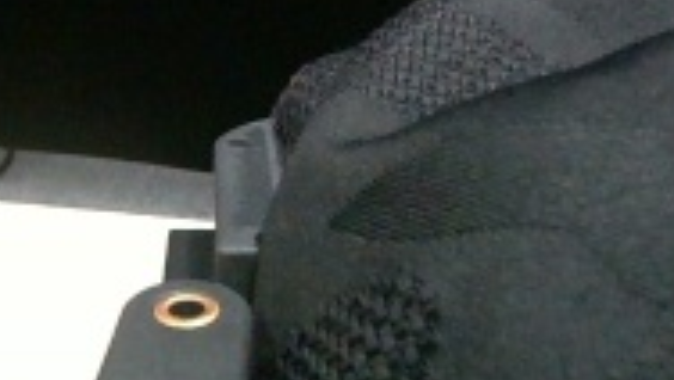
Tell me if the spot at pixel (575,127) is nearer to the camera than 4.9 cm.

Nope

Of the two, the spot at pixel (378,213) and the spot at pixel (80,170), which one is farther back?

The spot at pixel (80,170)

Looking at this photo, what's the depth of the spot at pixel (159,181), in cm?

169.4 cm

What distance separates the spot at pixel (77,328) from the camera, in cm?

44.4 cm

depth of the spot at pixel (145,66) relative to the spot at pixel (245,263), how much more
I need it in cm.

119.1 cm

